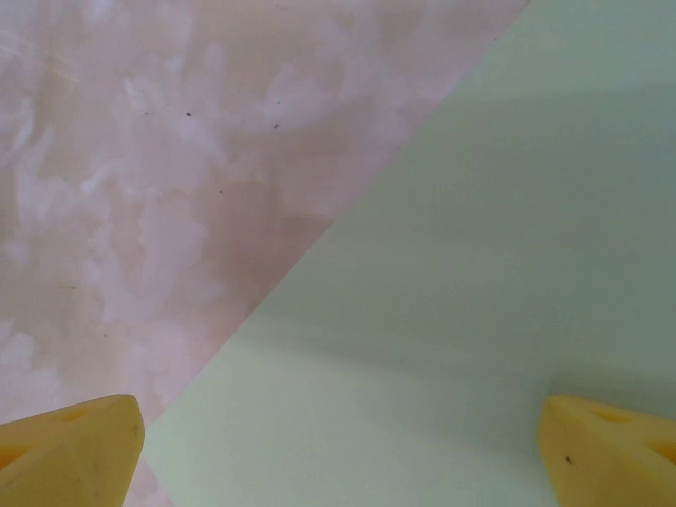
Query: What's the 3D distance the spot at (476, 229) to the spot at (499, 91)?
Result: 0.032 metres
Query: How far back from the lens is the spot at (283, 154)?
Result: 0.112 metres
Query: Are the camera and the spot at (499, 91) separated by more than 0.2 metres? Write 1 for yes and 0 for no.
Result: 0
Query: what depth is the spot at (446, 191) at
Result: 0.097 metres
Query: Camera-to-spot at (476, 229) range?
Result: 0.095 metres
